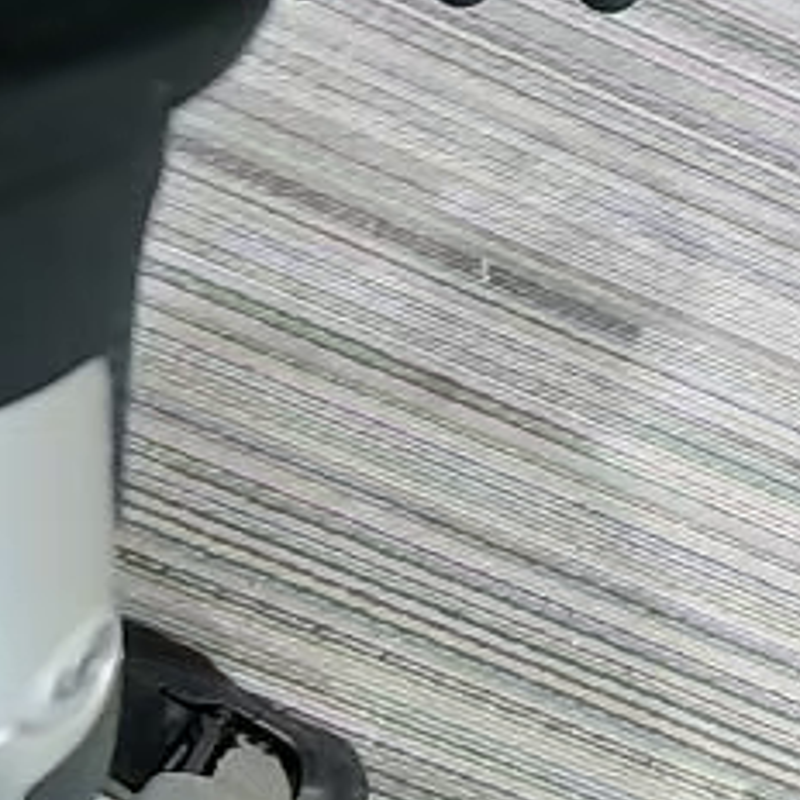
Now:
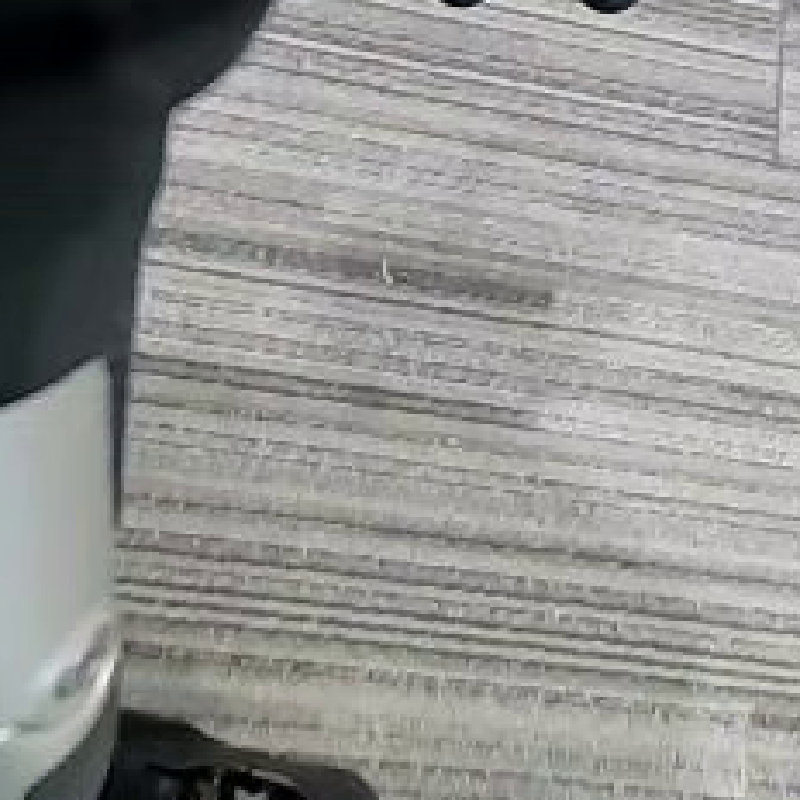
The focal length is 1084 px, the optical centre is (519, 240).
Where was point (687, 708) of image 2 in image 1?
[684, 770]
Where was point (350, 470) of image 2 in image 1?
[408, 453]
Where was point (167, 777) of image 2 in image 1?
[176, 706]
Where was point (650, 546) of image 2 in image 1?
[680, 600]
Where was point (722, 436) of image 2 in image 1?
[777, 510]
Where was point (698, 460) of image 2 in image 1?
[748, 527]
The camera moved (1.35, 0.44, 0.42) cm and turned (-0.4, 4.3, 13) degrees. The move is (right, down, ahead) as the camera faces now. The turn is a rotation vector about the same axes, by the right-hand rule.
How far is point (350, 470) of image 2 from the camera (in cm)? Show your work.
Match in image 1: (408, 453)
Lens distortion: small
Without the rotation = (408, 453) rotated by (0.4, -4.3, -13) degrees = (376, 476)
Shift in x = 376 − 350 = 26 px
Pixels from centre = 376 − 519 = -143 px
Depth = (focal length × move right − pixels from centre × move ahead) / shift = (1084 × 1.35 − (-143) × 0.42) / 26 = (1463.4 − (-60.06)) / 26 = 1523.46 / 26 = 58.6 cm
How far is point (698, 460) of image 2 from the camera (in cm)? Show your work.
Match in image 1: (748, 527)
Lens distortion: small
Without the rotation = (748, 527) rotated by (0.4, -4.3, -13) degrees = (721, 466)
Shift in x = 721 − 698 = 23 px
Pixels from centre = 721 − 519 = 202 px
Depth = (focal length × move right − pixels from centre × move ahead) / shift = (1084 × 1.35 − 202 × 0.42) / 23 = (1463.4 − 84.84) / 23 = 1378.56 / 23 = 59.9 cm
